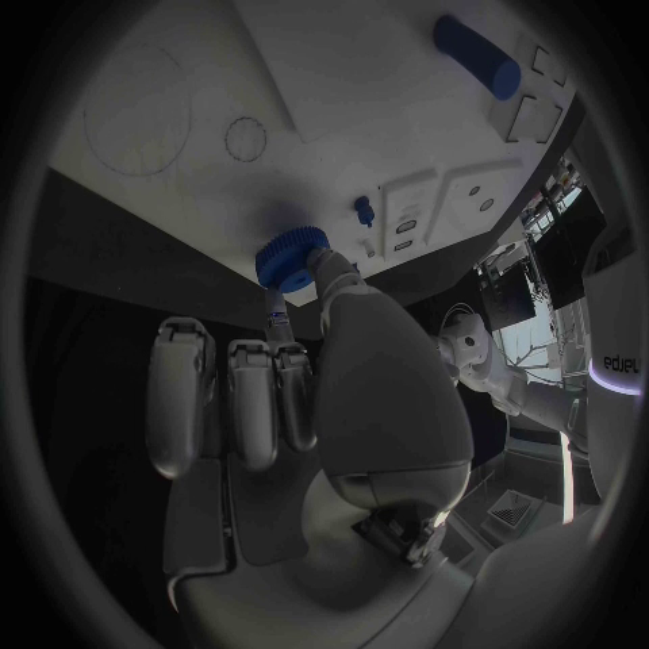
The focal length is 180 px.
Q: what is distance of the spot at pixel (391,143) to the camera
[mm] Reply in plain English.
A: The range from the camera to the spot at pixel (391,143) is 96 millimeters.
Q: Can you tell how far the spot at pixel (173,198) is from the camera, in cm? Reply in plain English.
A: In camera coordinates, the spot at pixel (173,198) has a depth of 8.4 centimeters.
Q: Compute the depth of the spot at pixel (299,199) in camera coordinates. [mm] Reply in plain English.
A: The estimated depth of the spot at pixel (299,199) from the camera is 126 millimeters.
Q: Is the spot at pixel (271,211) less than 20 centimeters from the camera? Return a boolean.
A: true
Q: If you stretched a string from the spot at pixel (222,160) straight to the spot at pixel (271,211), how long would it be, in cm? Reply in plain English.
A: Straight-line distance, the spot at pixel (222,160) to the spot at pixel (271,211): 5.2 centimeters.
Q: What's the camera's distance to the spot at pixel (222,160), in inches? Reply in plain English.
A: From the viewpoint of this photo, the spot at pixel (222,160) is 3.1 inches away.
